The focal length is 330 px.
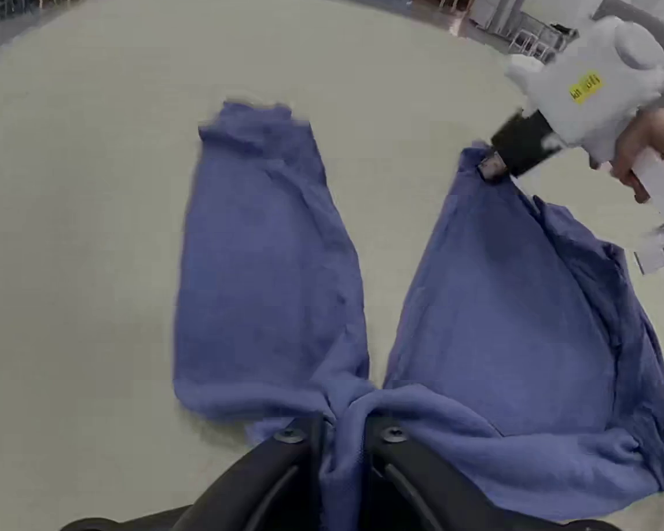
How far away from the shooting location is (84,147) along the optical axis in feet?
0.96

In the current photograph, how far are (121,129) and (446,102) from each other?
0.52 m

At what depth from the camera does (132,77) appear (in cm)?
38.5

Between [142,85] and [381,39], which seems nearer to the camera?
[142,85]

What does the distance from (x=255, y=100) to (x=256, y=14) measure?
19.40 inches

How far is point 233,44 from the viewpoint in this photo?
1.644 ft

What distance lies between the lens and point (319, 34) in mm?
620

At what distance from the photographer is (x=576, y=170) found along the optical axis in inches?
20.76

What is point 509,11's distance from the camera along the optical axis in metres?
4.35

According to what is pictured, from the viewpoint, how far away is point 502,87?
716mm

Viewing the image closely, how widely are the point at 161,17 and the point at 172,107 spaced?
0.51m

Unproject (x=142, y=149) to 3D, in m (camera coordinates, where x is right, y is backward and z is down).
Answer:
(-0.206, -0.306, -0.126)

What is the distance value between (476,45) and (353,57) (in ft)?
2.56

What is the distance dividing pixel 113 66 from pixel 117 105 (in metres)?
0.15

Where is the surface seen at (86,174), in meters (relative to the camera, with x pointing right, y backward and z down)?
(-0.256, -0.274, -0.095)

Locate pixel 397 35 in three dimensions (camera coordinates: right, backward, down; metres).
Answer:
(0.178, -0.758, -0.637)

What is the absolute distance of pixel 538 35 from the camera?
4.53 metres

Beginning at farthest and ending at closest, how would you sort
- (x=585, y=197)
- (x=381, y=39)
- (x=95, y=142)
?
(x=381, y=39) → (x=585, y=197) → (x=95, y=142)

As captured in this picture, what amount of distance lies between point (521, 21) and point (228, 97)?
7021mm

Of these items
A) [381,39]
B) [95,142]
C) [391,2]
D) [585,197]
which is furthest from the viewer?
[391,2]

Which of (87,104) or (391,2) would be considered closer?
(87,104)

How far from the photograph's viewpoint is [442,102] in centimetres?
51.9
